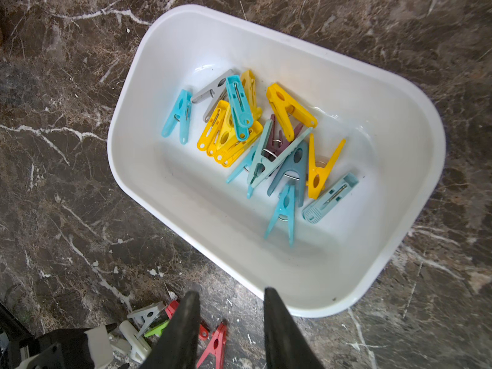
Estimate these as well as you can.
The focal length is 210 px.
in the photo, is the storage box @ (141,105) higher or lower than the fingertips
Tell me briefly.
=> The storage box @ (141,105) is higher in the photo.
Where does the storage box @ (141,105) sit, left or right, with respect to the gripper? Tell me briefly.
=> Looks like left.
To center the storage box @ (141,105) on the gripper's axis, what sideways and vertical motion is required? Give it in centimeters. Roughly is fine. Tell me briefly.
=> You'd move 9 cm left and 6 cm up.
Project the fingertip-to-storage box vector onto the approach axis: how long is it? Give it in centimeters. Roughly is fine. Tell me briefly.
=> Approx. 16 cm.
